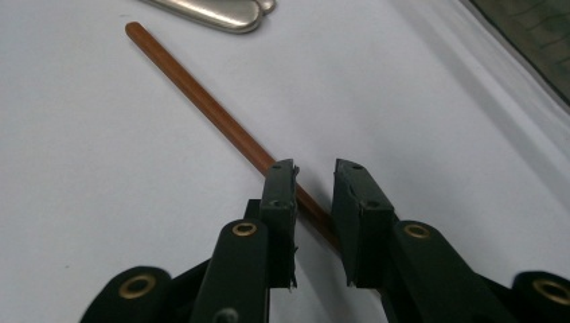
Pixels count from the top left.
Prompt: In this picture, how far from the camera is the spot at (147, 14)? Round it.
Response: 6 inches

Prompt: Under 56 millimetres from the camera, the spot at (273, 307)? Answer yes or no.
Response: No

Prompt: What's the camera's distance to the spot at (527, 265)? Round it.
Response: 4 inches

